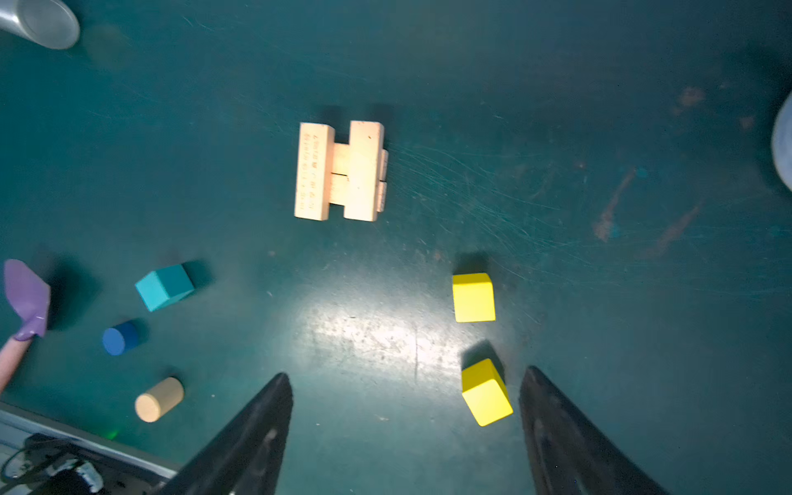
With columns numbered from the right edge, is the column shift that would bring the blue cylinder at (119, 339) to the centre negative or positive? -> negative
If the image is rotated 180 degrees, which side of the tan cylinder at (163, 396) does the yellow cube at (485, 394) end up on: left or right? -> left
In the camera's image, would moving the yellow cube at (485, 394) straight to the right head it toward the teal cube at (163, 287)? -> no
